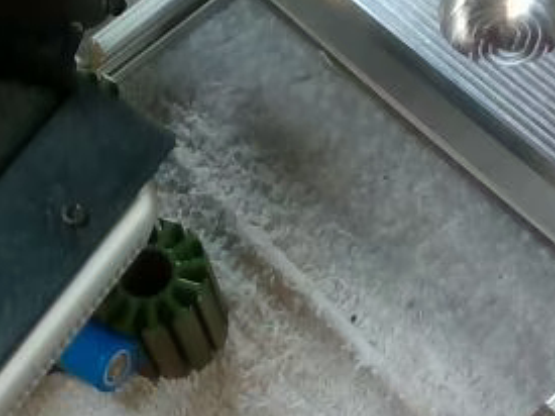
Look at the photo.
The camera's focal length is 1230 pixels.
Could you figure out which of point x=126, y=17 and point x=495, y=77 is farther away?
Point x=126, y=17
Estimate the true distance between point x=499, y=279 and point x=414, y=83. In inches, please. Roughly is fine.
3 inches
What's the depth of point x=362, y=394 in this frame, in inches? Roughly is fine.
16 inches
